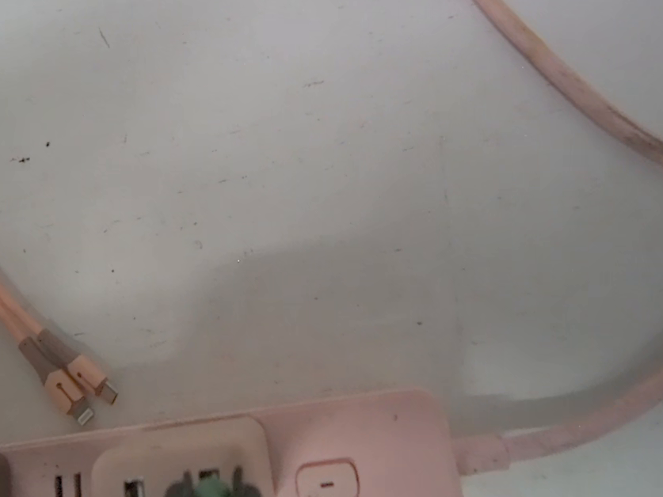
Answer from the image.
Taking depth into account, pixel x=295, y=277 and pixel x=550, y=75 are twelve centimetres apart.
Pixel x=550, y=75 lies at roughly twenty-three centimetres from the camera.
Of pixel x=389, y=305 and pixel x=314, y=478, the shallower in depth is pixel x=314, y=478.
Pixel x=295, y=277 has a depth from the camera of twenty-one centimetres.
